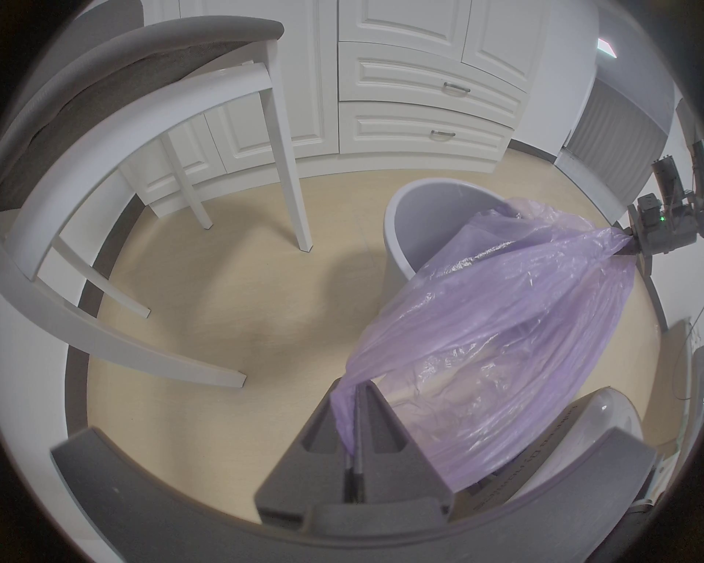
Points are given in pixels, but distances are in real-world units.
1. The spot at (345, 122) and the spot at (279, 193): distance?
0.324 m
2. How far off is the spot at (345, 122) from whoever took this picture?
0.497 m
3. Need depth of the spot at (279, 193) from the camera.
0.599 m
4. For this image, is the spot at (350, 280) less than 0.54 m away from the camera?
yep
